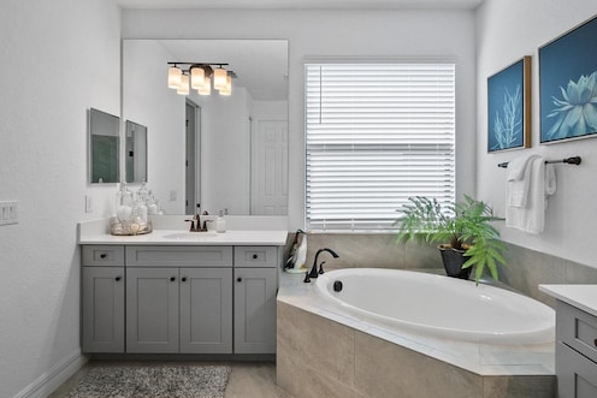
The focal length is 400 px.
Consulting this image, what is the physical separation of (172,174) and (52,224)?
967mm

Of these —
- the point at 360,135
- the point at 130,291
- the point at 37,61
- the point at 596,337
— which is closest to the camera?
the point at 596,337

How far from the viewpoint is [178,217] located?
3072 millimetres

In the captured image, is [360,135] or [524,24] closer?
[524,24]

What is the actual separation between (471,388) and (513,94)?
5.78ft

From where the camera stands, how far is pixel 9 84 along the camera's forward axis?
6.14 ft

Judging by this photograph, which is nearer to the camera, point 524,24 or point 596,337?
point 596,337

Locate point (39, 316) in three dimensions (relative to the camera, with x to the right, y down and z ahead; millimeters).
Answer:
(-1364, 617, 2148)

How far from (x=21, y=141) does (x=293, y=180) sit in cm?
171

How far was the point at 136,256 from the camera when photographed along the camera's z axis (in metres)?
2.56

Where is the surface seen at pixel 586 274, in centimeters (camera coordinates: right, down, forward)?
(132, 34, 184)

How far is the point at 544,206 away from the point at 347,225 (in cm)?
137

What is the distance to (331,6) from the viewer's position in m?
2.88

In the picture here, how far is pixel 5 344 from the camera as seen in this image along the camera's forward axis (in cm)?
191

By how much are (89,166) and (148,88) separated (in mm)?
778

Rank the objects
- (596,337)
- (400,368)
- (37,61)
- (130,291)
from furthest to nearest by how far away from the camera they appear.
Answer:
(130,291)
(37,61)
(400,368)
(596,337)

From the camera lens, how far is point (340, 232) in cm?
303

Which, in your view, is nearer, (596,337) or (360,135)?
(596,337)

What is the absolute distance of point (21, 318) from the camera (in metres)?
2.00

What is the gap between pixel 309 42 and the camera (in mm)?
2967

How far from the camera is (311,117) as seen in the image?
119 inches

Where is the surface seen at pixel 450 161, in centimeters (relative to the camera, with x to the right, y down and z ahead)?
(117, -29, 305)

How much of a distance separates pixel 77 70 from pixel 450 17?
103 inches
